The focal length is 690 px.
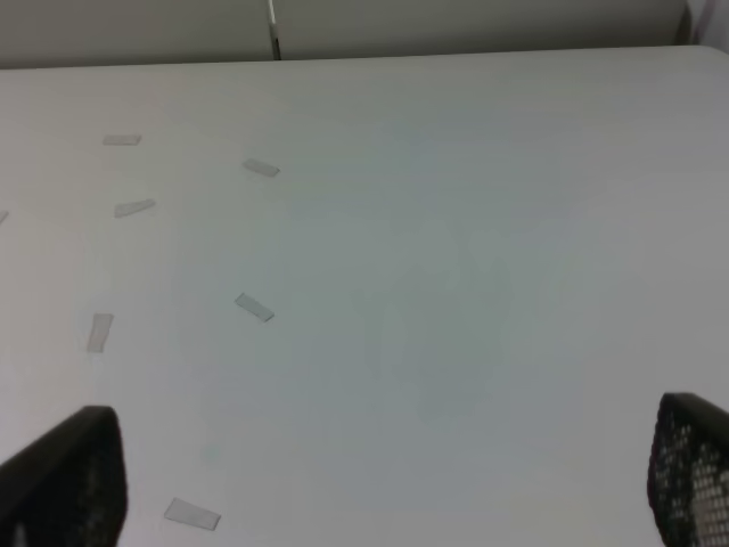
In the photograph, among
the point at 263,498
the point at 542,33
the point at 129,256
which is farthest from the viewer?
the point at 542,33

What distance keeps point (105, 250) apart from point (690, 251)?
1.410ft

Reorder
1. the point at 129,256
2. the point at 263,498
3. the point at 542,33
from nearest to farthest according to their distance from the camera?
the point at 263,498, the point at 129,256, the point at 542,33

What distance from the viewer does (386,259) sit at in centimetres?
51.0

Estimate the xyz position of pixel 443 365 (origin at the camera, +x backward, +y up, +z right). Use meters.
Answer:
(-0.444, -0.058, 0.049)

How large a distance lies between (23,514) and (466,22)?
0.719m

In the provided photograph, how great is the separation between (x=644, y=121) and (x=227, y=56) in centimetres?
42.0

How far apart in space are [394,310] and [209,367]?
5.07 inches

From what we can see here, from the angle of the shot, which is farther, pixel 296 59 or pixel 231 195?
pixel 296 59

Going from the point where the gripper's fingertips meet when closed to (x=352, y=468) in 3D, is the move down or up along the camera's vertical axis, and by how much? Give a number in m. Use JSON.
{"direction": "down", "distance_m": 0.081}

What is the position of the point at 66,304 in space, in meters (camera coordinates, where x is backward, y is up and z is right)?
(-0.482, -0.021, -0.207)

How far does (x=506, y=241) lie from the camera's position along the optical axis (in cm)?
52.0

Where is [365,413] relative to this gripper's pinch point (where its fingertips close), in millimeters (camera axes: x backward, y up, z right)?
(-302, -55, -4)

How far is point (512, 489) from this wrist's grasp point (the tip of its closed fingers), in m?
0.291

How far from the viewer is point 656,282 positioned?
48.8 centimetres

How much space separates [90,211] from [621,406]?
0.411m

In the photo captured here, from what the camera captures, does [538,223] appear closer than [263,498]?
No

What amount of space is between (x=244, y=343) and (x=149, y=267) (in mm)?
105

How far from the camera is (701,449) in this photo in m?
0.111

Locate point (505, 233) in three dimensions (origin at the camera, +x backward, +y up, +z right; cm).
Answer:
(-52.5, 3.1, 10.4)

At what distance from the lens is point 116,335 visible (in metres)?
0.464

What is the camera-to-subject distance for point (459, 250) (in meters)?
0.514

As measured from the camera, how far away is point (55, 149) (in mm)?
607

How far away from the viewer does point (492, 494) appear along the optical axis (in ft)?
1.264

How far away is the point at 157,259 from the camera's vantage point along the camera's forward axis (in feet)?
1.684

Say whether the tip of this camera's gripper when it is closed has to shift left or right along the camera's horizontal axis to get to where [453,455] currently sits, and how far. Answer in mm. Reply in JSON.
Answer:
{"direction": "right", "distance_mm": 48}
